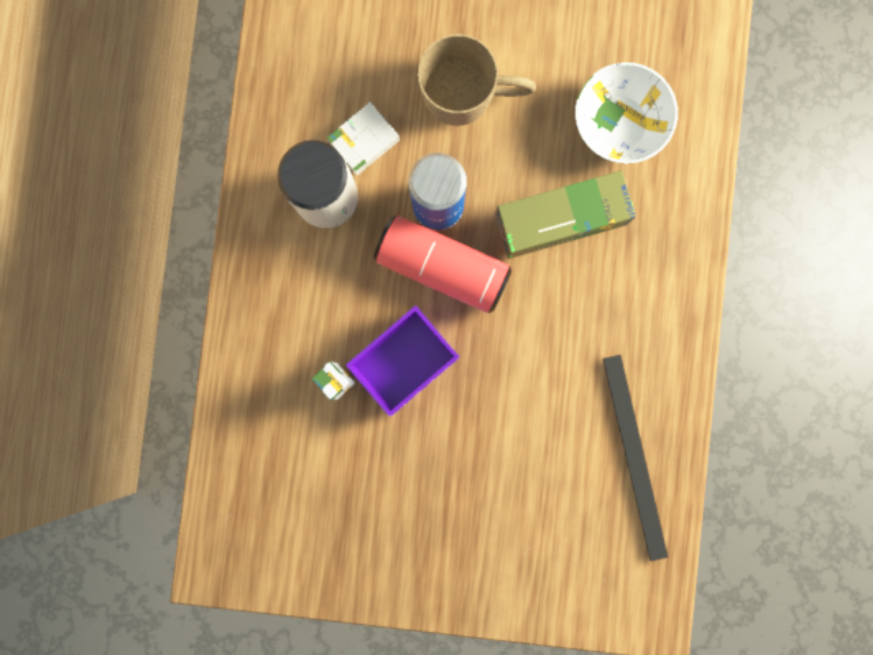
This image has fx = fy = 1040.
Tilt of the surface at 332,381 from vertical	89 degrees
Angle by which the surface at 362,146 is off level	0 degrees
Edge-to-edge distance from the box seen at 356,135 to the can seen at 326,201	6 mm
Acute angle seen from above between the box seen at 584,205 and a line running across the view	16 degrees
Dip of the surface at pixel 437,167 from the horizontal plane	0 degrees
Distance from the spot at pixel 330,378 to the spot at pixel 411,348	107 mm
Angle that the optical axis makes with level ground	87 degrees
